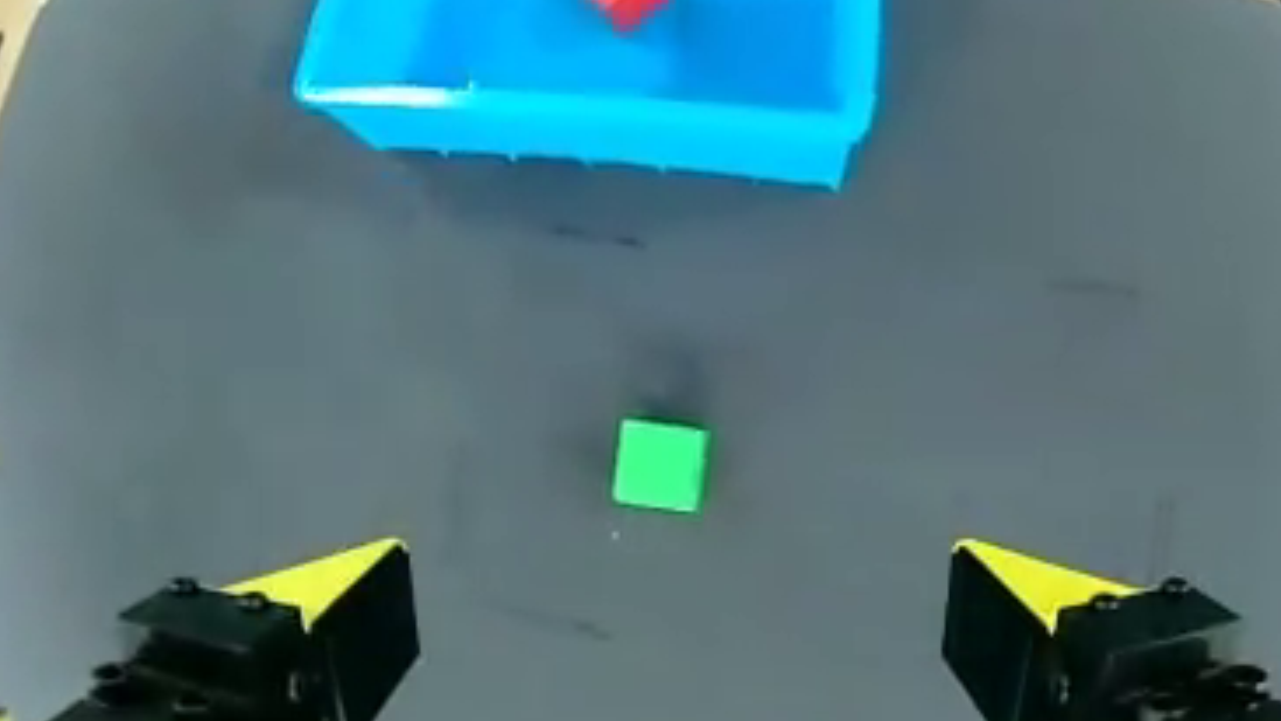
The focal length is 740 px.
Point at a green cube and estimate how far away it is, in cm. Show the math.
Position in the image: (663, 456)
Edge pixels: (618, 461), (705, 471)
Apparent size = √((705 − 618)² + (471 − 461)²) = 88 px
Real size ≈ 3.1 cm
Depth = focal length × real size ÷ apparent size = 740 × 3.1 ÷ 88 = 26.1 cm
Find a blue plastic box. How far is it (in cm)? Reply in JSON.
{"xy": [460, 40], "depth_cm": 32.7}
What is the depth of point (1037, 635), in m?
0.079
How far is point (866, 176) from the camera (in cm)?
29.8
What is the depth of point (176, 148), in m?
0.333
